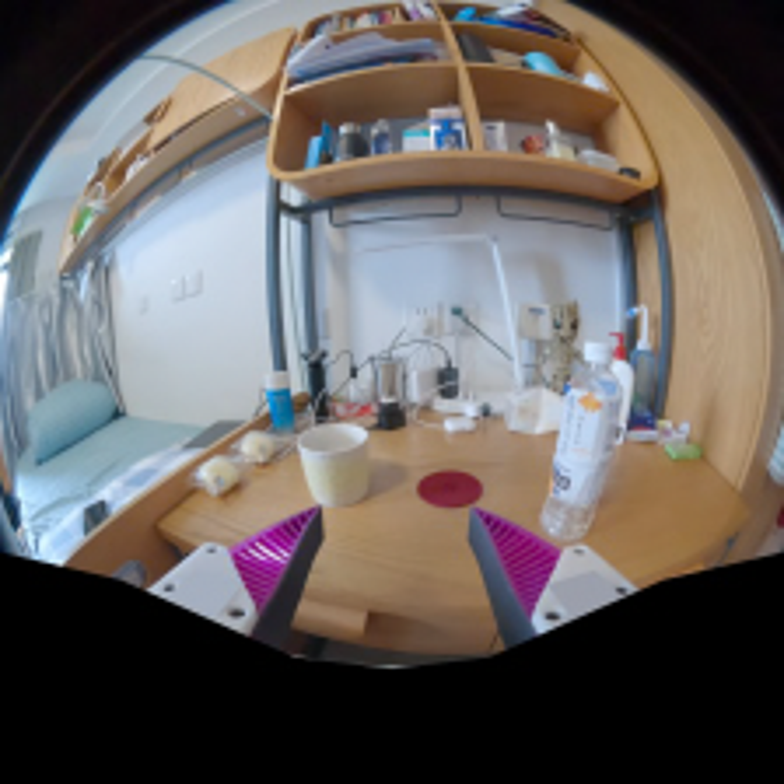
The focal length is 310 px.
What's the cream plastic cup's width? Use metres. About 0.081 m.
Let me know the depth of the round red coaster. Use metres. Close to 0.393 m.
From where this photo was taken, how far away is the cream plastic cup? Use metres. The depth is 0.342 m.
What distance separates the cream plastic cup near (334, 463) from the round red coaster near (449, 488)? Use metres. ~0.159 m
